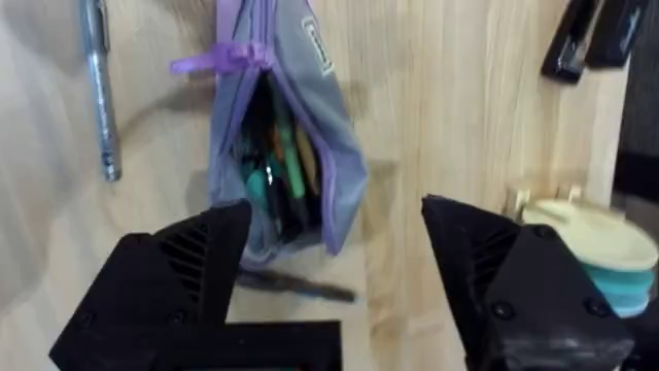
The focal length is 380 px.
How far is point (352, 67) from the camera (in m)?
0.333
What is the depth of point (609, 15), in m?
0.331
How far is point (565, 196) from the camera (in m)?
0.418
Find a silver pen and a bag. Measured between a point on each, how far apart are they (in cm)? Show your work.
Silver pen: at (99, 91), depth ≈ 28.3 cm
Bag: at (269, 58), depth ≈ 22.1 cm
Gap in the image plane ≈ 13.9 cm
Depth gap = 28.3 − 22.1 = 6.2 cm
Straight-line distance = √(gap in the image plane² + depth gap²) = √(13.9² + 6.2²) = 15.2 cm
